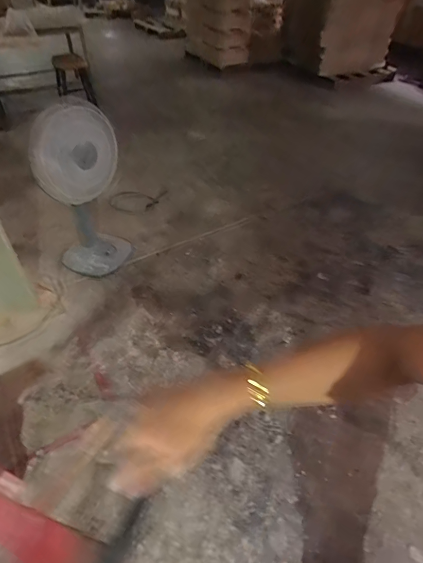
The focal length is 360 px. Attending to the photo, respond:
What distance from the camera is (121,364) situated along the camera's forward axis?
5.105 feet

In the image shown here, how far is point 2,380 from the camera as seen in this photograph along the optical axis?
1527 millimetres

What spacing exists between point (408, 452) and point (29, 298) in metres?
1.72

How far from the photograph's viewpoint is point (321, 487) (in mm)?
1242

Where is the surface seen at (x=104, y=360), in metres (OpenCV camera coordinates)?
(-0.460, 0.340, 1.556)

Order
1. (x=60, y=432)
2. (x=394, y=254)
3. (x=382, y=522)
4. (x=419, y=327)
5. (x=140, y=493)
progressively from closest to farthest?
(x=140, y=493) → (x=382, y=522) → (x=60, y=432) → (x=419, y=327) → (x=394, y=254)

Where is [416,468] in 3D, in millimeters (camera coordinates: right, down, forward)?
(735, 671, 1296)

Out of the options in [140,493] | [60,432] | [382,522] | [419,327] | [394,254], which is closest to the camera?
[140,493]

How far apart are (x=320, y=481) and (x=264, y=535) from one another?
264mm

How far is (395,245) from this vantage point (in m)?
2.03

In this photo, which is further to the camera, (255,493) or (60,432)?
(60,432)

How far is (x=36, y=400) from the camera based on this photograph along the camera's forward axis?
1.42 m

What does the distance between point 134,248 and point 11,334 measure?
0.78m

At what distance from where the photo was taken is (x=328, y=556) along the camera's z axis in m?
1.11

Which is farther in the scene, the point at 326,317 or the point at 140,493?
the point at 326,317

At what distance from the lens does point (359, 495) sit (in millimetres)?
1238

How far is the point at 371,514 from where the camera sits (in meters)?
1.20

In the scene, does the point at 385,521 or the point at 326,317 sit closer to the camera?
the point at 385,521

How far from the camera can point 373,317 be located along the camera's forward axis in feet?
5.76

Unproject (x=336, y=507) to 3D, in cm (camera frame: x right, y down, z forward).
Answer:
(41.8, 75.4, 120.6)

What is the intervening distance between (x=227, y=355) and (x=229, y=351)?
0.02m

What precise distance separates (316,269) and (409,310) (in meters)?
0.49

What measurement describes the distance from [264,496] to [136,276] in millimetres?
1218
